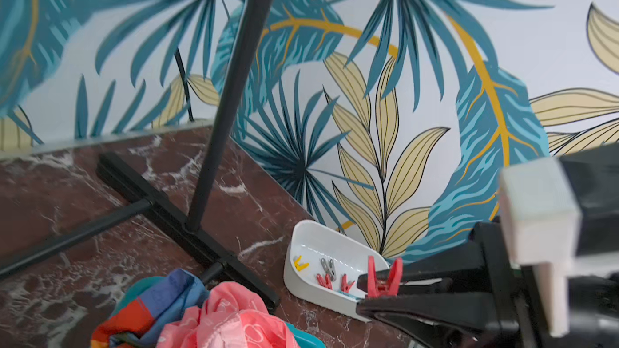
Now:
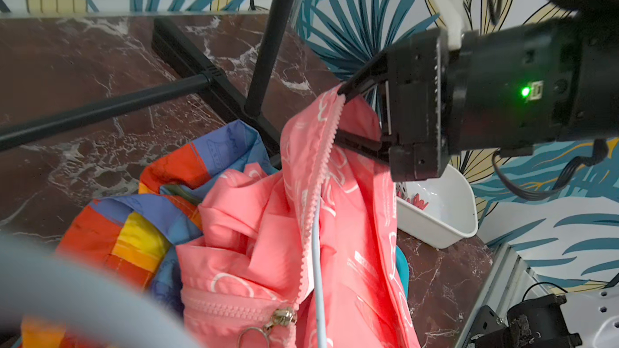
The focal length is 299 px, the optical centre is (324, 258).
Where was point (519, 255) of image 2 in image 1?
hidden
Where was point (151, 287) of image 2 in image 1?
out of view
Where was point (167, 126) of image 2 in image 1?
[111, 248]
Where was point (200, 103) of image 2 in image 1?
[144, 220]
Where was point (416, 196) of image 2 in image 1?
[344, 276]
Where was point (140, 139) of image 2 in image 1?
[85, 266]
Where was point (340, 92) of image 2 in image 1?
moved
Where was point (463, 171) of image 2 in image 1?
[382, 247]
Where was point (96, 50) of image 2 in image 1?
[42, 186]
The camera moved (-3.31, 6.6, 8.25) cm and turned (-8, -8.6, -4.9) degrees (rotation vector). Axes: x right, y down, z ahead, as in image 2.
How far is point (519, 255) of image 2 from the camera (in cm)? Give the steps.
In image 1: hidden, so can't triangulate
Depth: about 67.8 cm
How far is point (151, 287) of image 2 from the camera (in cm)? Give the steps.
In image 1: out of view, so can't triangulate
Depth: about 20.0 cm
